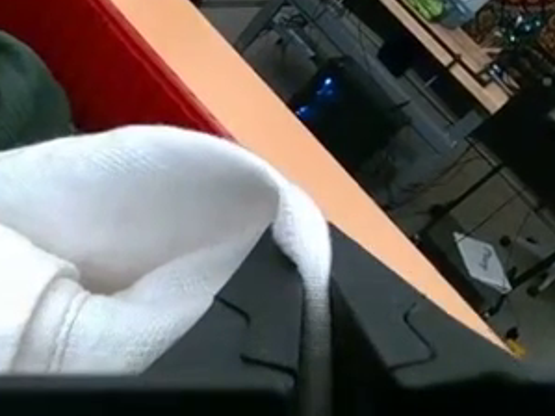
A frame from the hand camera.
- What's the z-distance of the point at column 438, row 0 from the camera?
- I'd estimate 304.2 cm.
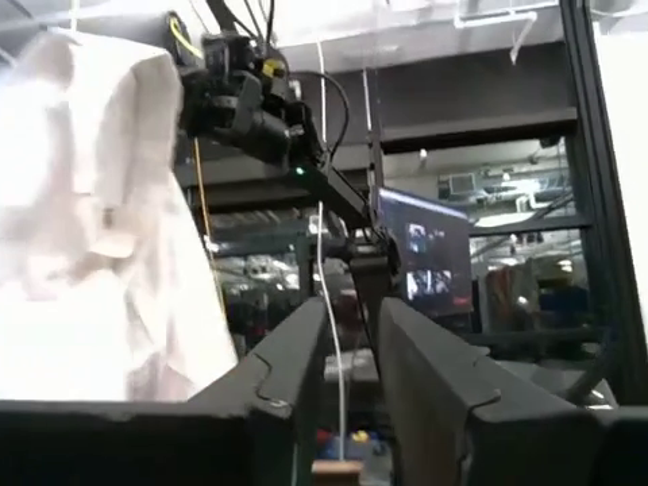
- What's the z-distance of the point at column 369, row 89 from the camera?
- I'd estimate 407.4 cm.
